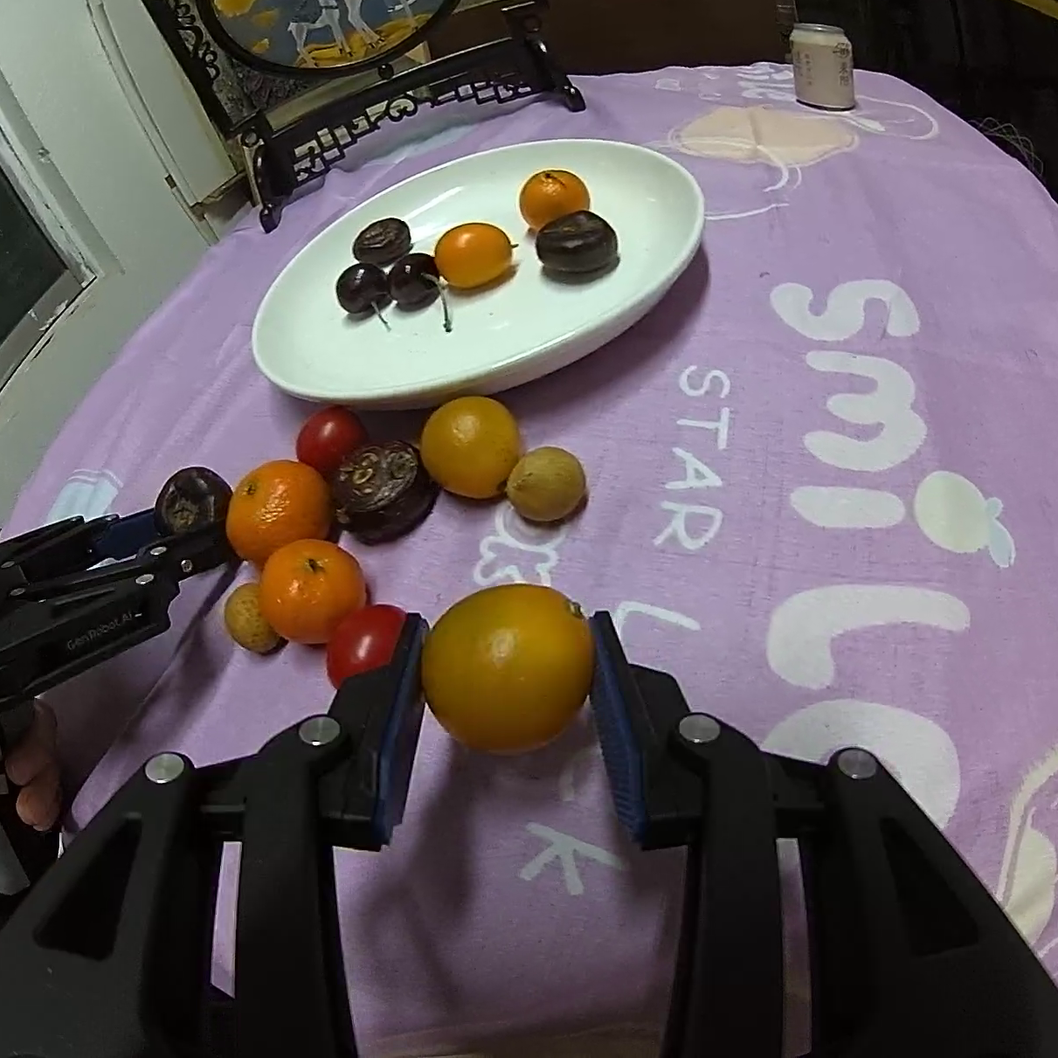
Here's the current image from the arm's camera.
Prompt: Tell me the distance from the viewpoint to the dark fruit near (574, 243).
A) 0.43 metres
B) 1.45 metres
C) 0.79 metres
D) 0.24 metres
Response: D)

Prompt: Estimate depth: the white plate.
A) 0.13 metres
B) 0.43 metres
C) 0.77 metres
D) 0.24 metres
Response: D)

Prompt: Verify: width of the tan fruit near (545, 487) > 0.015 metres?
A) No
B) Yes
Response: B)

